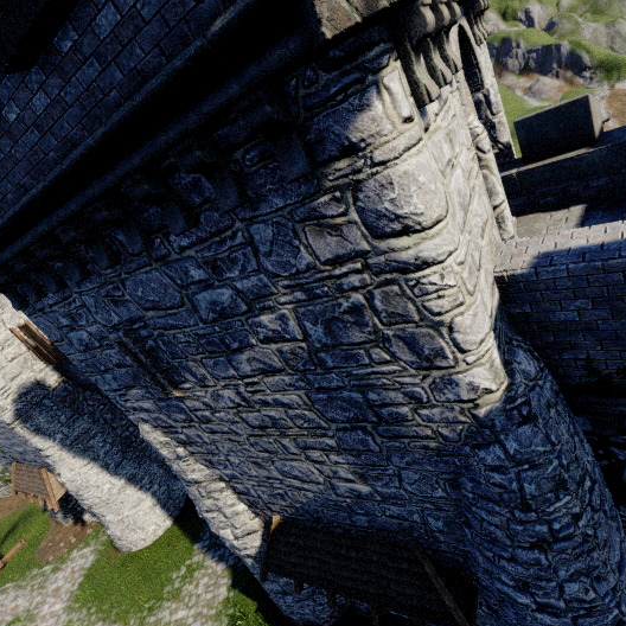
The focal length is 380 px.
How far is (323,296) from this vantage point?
16.2ft

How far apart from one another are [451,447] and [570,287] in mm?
2881

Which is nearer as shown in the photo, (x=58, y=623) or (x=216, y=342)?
(x=216, y=342)

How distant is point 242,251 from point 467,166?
135 inches

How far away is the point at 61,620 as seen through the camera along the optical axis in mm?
19151

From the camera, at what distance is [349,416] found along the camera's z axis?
20.9ft

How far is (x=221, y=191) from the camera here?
436 centimetres

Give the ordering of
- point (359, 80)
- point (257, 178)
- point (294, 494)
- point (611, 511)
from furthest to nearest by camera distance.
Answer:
point (294, 494), point (611, 511), point (257, 178), point (359, 80)

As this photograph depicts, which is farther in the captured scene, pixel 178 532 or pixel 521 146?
pixel 178 532

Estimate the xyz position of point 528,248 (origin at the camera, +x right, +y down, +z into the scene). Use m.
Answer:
(3.22, -0.97, 5.48)

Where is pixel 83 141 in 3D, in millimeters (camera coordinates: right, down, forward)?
(-2502, -1884, 4239)

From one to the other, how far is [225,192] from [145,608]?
2007 centimetres

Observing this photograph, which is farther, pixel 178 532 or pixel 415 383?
pixel 178 532

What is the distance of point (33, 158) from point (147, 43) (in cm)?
257

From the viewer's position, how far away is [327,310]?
198 inches

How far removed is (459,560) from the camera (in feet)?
26.2

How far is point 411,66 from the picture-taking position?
3.61 m

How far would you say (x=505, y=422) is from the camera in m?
5.09

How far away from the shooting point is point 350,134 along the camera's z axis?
3.49 m

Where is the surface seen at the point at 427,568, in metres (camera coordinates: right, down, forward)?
(2.39, 5.28, 7.90)

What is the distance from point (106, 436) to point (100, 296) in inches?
603

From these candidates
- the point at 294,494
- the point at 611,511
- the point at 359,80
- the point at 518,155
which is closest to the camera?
the point at 359,80

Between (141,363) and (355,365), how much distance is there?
494 cm
